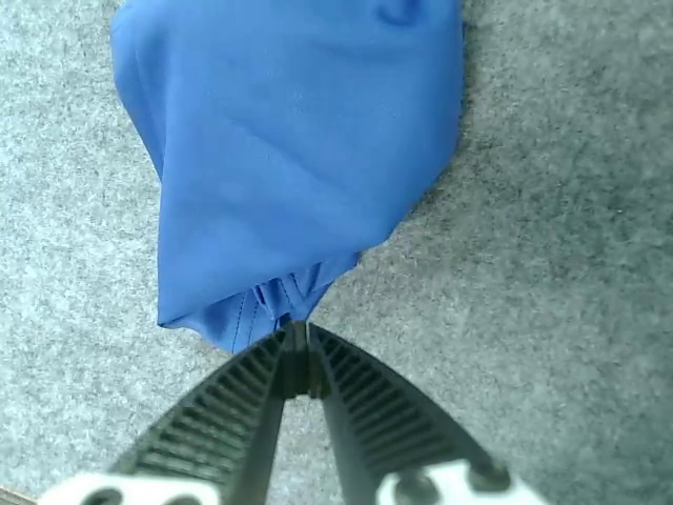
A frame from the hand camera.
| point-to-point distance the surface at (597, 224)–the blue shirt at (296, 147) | 5 in |
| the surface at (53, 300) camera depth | 10 in |
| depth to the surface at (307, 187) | 7 in |
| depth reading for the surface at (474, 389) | 9 in |
